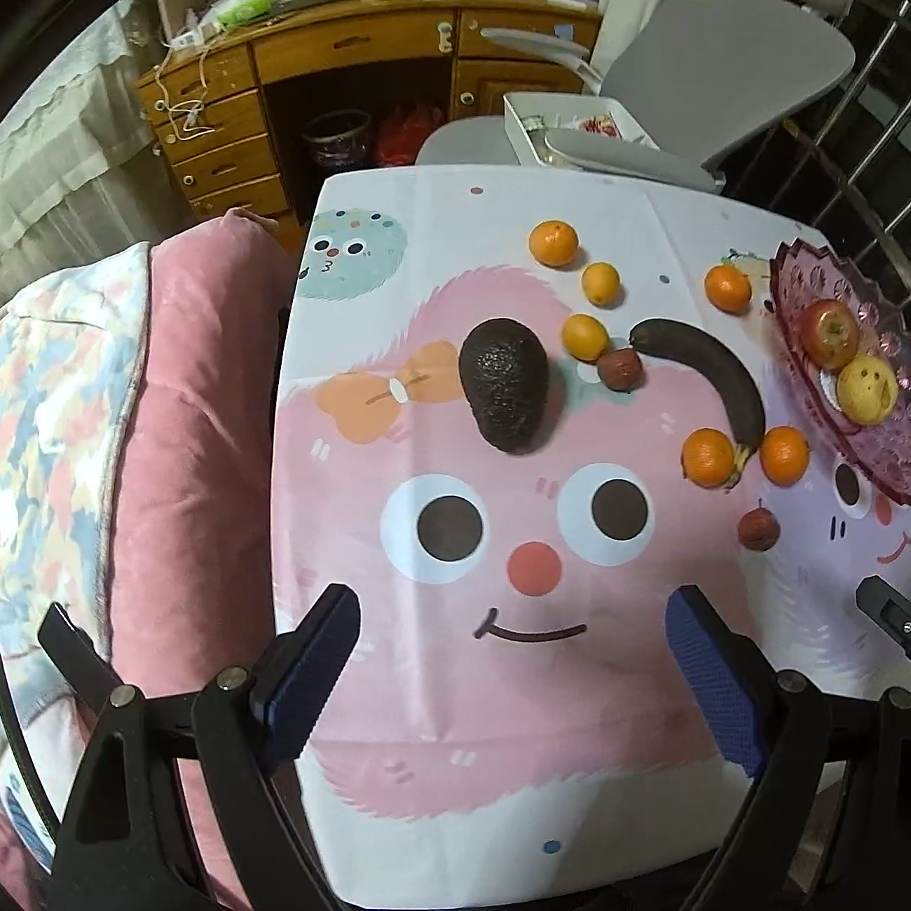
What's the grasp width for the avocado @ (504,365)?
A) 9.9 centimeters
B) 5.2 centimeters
B)
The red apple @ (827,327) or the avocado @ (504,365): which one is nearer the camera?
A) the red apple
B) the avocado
B)
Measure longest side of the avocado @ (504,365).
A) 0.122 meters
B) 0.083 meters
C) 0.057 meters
B)
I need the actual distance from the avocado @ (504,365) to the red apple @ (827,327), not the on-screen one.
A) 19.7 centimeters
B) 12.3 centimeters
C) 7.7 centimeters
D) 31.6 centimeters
D)
